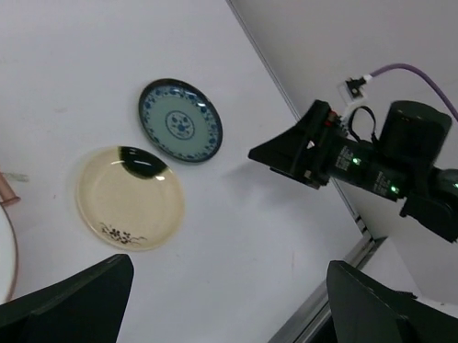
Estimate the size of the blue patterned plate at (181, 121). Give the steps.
Actual size ≈ 15.0 cm
Opposite edges: (146, 87), (214, 154)
Size in the image = sqrt((214 - 146)^2 + (154 - 87)^2) = 95 px
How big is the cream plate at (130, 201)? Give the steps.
Actual size ≈ 14.9 cm
Opposite edges: (76, 199), (183, 199)
Size in the image = 183 - 76 = 107 px
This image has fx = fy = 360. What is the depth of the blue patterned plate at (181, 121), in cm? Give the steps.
Depth = focal length * actual size / size in the image = 360 * 15.0 / 95 = 56.8 cm
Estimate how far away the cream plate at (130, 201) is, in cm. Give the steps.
Depth = focal length * actual size / size in the image = 360 * 14.9 / 107 = 50.1 cm
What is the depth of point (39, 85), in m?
0.481
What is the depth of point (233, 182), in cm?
62.9
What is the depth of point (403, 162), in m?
0.433
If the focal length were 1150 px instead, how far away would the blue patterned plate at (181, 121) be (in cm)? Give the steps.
Depth = focal length * actual size / size in the image = 1150 * 15.0 / 95 = 181.6 cm
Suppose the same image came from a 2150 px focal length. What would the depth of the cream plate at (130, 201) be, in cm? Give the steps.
Depth = focal length * actual size / size in the image = 2150 * 14.9 / 107 = 299.4 cm
